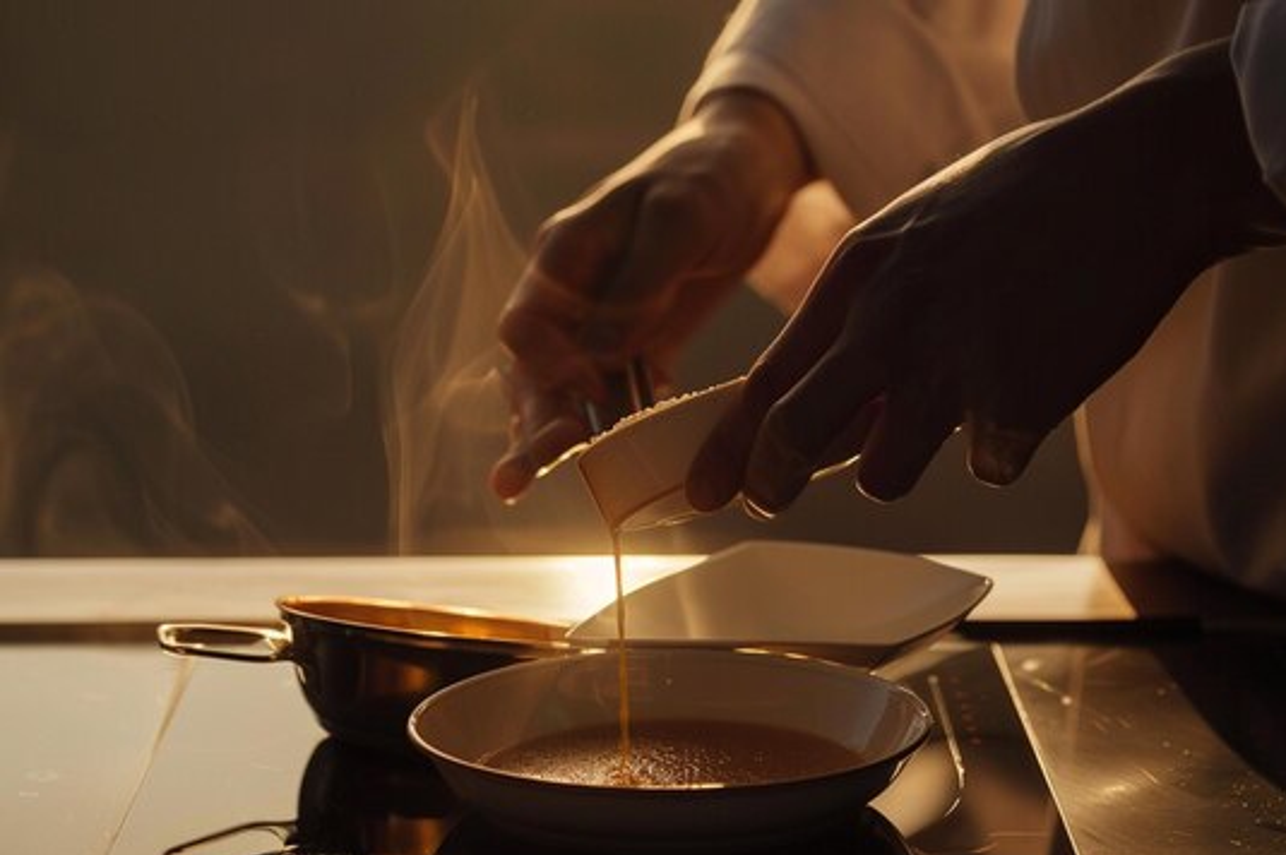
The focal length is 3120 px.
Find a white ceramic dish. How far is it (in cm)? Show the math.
Location: (669, 697)
Edge pixels: (419, 745), (924, 740)
Size in the image = √((924 − 419)² + (745 − 740)²) = 505 px
Real size ≈ 20.6 cm
Depth = focal length × real size ÷ size in the image = 3120 × 20.6 ÷ 505 = 127.3 cm
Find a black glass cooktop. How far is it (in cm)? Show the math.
Location: (426, 844)
Edge pixels: (131, 815), (1061, 822)
Size in the image = √((1061 − 131)² + (822 − 815)²) = 930 px
Real size ≈ 36.7 cm
Depth = focal length × real size ÷ size in the image = 3120 × 36.7 ÷ 930 = 123.1 cm
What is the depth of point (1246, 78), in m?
1.206
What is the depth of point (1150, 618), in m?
1.565
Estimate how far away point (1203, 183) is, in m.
1.233
